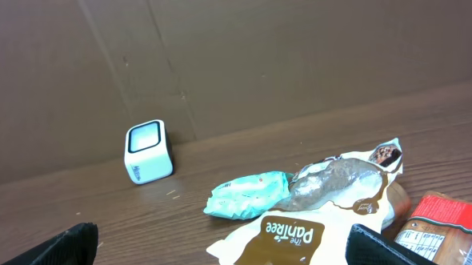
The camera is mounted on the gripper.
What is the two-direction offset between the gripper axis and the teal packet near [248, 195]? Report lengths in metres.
It's 0.039 m right and 0.149 m down.
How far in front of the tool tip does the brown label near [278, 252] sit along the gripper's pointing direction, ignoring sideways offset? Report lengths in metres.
0.098 m.
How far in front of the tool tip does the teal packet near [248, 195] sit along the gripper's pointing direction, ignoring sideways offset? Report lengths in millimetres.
232 mm ahead.
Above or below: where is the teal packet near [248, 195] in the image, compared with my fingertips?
In the image, the teal packet near [248, 195] is above the fingertips.
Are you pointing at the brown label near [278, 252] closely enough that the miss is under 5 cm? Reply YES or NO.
NO
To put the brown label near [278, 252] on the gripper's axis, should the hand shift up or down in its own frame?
Shift down.
